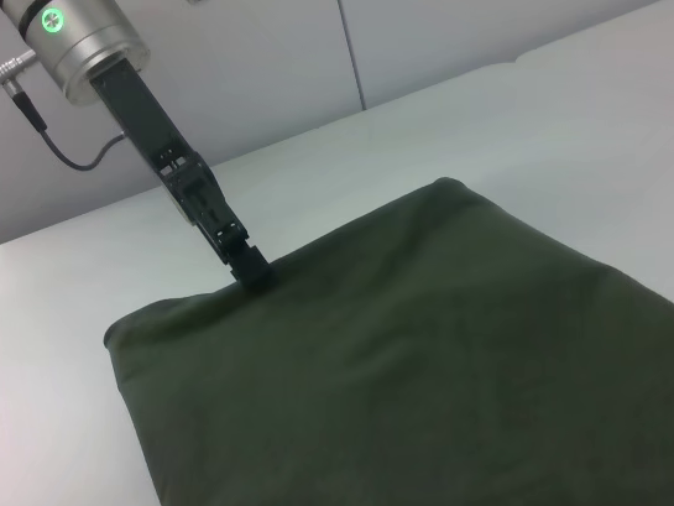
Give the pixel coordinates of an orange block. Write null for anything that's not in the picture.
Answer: null
For this image, determine the depth of the pale wall panel seen at [296, 45]. Write null for anything that's not in the picture.
Answer: 0.765 meters
